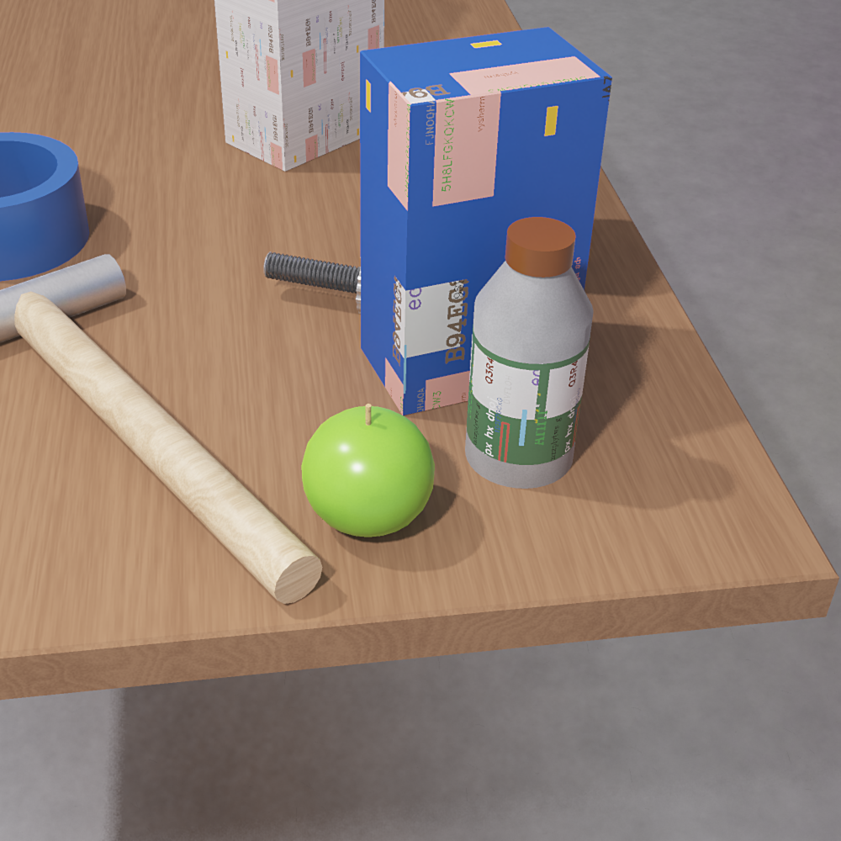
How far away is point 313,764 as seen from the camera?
124.2 cm

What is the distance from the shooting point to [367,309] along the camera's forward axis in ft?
2.125

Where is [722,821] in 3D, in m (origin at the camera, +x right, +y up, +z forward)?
(0.299, -0.397, 1.204)

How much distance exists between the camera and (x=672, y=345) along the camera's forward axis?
689mm

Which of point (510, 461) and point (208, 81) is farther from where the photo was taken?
point (208, 81)

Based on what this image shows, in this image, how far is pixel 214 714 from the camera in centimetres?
128.8

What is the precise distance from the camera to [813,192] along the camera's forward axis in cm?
225.0

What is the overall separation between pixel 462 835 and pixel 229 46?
0.769 meters

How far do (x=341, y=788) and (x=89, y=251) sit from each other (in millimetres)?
680

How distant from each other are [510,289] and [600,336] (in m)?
0.169

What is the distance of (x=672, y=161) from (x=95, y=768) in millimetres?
1609

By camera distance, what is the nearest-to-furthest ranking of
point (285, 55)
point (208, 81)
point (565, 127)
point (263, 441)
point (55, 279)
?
1. point (565, 127)
2. point (263, 441)
3. point (55, 279)
4. point (285, 55)
5. point (208, 81)

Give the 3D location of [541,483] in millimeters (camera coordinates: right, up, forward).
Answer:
(59, -31, 590)

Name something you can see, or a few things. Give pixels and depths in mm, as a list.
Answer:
- box (462, 187): 560 mm
- bottle (528, 359): 542 mm

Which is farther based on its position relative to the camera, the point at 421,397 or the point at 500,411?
the point at 421,397

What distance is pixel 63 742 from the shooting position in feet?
4.119

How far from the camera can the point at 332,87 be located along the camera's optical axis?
837mm

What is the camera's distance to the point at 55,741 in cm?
125.6
